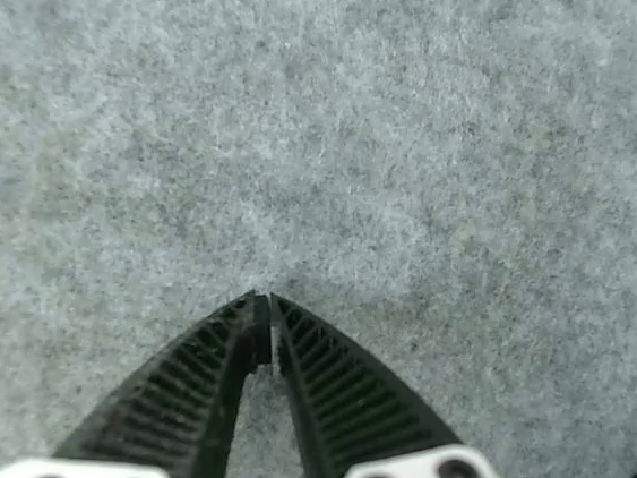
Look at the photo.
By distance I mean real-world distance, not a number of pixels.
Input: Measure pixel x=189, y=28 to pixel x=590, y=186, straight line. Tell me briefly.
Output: Close to 12.8cm.
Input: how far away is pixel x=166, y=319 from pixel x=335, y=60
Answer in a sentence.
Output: It comes to 8.9cm.
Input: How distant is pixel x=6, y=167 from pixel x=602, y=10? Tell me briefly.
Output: Somewhere around 18.2cm.
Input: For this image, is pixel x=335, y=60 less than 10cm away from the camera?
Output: No
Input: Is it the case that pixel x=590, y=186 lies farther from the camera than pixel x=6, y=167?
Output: Yes
